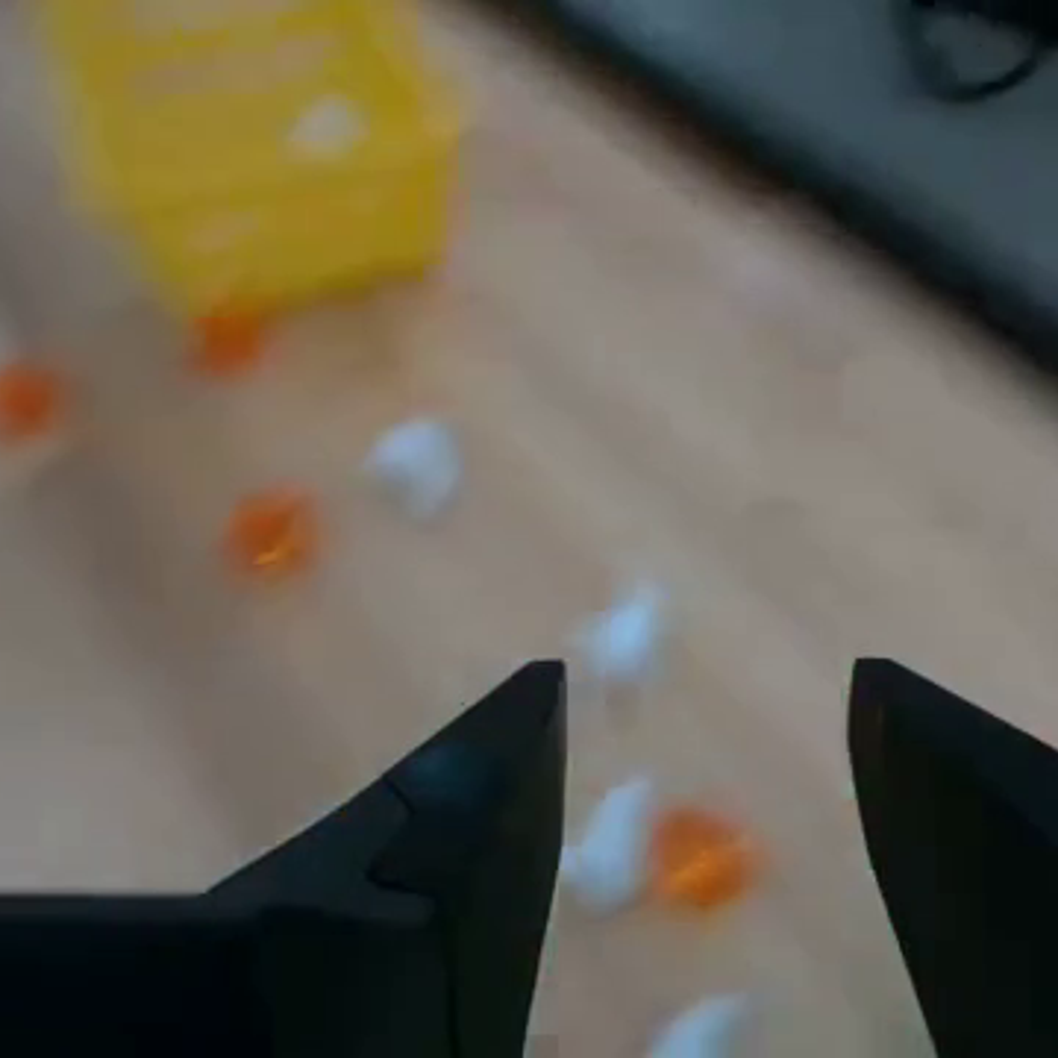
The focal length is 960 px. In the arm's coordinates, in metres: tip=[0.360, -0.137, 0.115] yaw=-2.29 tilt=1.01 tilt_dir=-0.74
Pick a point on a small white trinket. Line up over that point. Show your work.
Small white trinket: at (601, 862)
Where the gripper would land: (646, 964)
Gap right in the image ≈ -0.011 m
Gap up in the image ≈ 0.020 m
Image right, in the arm's axes = (cos(yaw), sin(yaw)) = (cos(-2.29), sin(-2.29)) = (-0.659, -0.752)
Image up, in the arm's axes = (-sin(yaw), cos(yaw)) = (0.752, -0.659)
Move = gap right × image right + gap up × image up = -0.011 × (-0.659, -0.752) + 0.020 × (0.752, -0.659) = (0.022, -0.005) m
New position = tip + move = (0.360, -0.137) + (0.022, -0.005) = (0.382, -0.142) m
Length of the move = √(0.022² + (-0.005)²) = 0.023 m
Lined up already (within 0.02 m)? 0.023 ≥ 0.02, so no
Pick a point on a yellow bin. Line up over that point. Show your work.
Yellow bin: at (263, 130)
Where the gripper would land: (646, 964)
Gap right in the image ≈ -0.146 m
Gap up in the image ≈ 0.295 m
Image right, in the arm's axes = (cos(yaw), sin(yaw)) = (cos(-2.29), sin(-2.29)) = (-0.659, -0.752)
Image up, in the arm's axes = (-sin(yaw), cos(yaw)) = (0.752, -0.659)
Move = gap right × image right + gap up × image up = -0.146 × (-0.659, -0.752) + 0.295 × (0.752, -0.659) = (0.318, -0.085) m
New position = tip + move = (0.360, -0.137) + (0.318, -0.085) = (0.678, -0.222) m
Length of the move = √(0.318² + (-0.085)²) = 0.329 m
Lined up already (within 0.02 m)? 0.329 ≥ 0.02, so no
